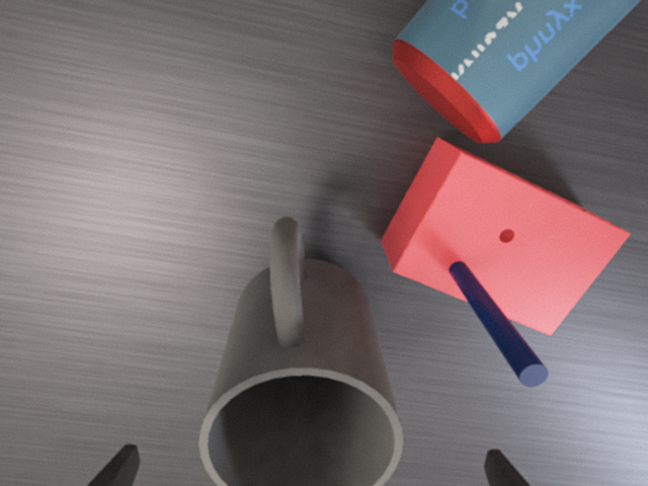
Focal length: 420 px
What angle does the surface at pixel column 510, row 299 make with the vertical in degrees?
90
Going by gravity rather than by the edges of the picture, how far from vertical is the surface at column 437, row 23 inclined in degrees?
36
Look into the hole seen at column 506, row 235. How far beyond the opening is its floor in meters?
0.004
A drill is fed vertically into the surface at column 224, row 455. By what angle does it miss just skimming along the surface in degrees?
0
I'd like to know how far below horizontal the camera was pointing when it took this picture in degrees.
66
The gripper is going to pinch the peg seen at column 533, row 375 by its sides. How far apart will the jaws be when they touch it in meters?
0.008
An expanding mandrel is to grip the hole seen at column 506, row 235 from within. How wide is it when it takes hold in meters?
0.006
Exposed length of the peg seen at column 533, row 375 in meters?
0.066
